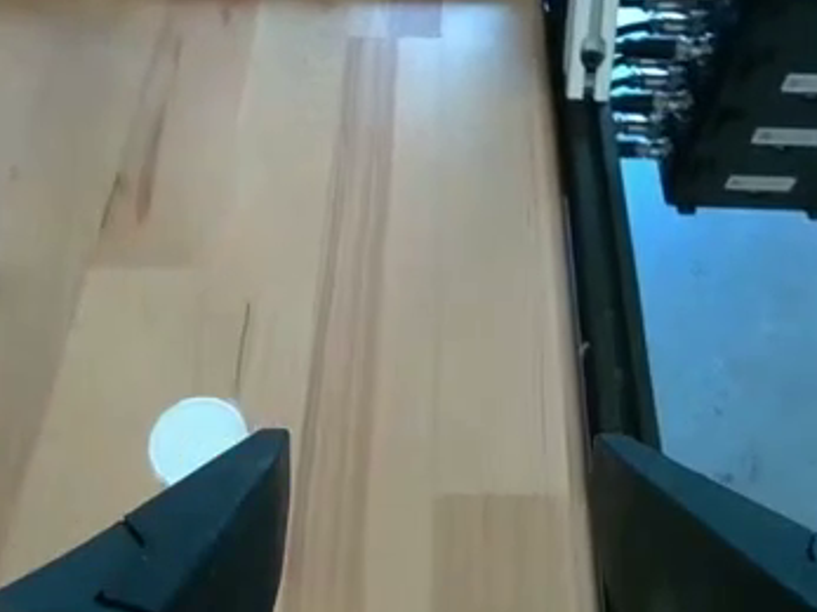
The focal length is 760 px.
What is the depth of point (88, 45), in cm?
37.5
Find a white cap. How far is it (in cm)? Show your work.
Position in the image: (203, 424)
Opposite edges: (151, 458), (235, 405)
Size in the image = √((235 − 151)² + (458 − 405)²) = 99 px
Real size ≈ 2.6 cm
Depth = focal length × real size ÷ size in the image = 760 × 2.6 ÷ 99 = 20.0 cm
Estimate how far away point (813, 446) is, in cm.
112.6
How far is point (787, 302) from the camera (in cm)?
125.9
